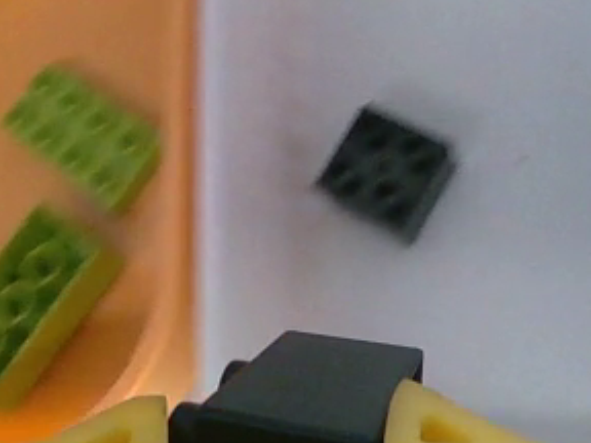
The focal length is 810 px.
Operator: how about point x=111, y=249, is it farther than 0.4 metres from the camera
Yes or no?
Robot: no
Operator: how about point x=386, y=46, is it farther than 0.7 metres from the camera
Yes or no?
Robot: no
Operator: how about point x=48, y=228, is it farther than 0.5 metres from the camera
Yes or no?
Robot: no
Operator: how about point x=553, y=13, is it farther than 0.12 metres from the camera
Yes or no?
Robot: yes
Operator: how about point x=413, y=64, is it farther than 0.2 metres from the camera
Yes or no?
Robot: yes
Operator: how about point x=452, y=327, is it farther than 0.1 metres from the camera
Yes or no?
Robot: yes
